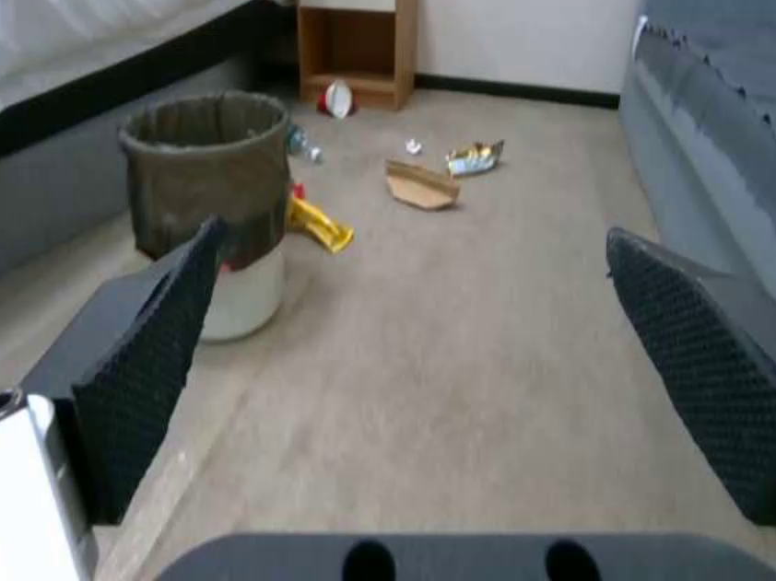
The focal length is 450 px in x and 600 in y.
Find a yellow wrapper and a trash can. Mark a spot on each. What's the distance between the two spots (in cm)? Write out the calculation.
Yellow wrapper: at (307, 218), depth ≈ 97.1 cm
Trash can: at (208, 154), depth ≈ 59.7 cm
Gap in the image plane ≈ 8.2 cm
Depth gap = 97.1 − 59.7 = 37.4 cm
Straight-line distance = √(gap in the image plane² + depth gap²) = √(8.2² + 37.4²) = 38.3 cm
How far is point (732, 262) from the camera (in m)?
0.629
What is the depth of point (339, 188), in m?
1.166
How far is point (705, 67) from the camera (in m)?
0.815
